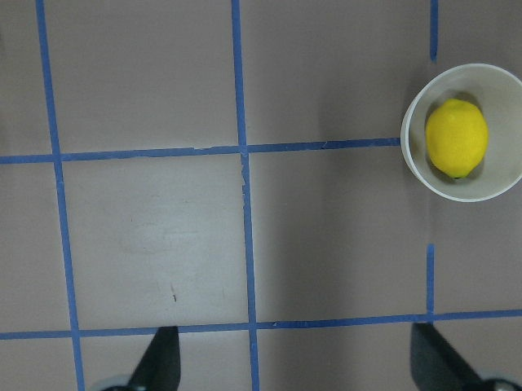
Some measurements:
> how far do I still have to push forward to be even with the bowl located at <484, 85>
0.30 metres.
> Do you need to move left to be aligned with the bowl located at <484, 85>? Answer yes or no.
no
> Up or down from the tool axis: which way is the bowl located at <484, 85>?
Up.
